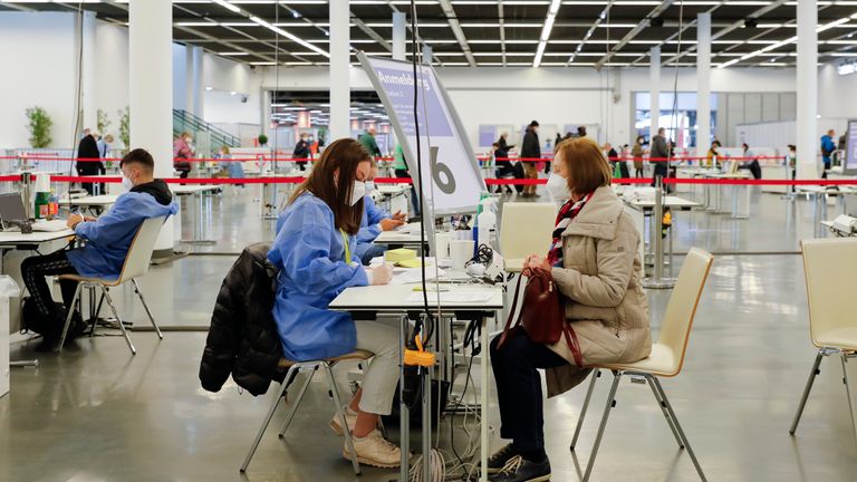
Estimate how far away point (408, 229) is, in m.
5.30
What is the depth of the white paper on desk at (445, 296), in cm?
289.5
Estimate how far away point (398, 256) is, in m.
3.84
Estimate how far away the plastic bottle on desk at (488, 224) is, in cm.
356.8
